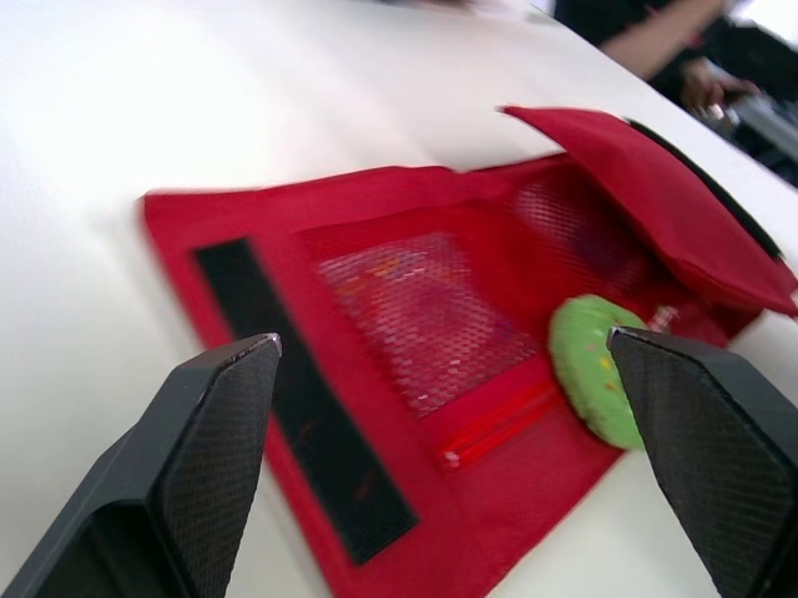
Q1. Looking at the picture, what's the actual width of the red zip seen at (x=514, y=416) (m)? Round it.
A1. It measures about 0.01m.

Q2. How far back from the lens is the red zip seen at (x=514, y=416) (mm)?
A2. Around 184mm.

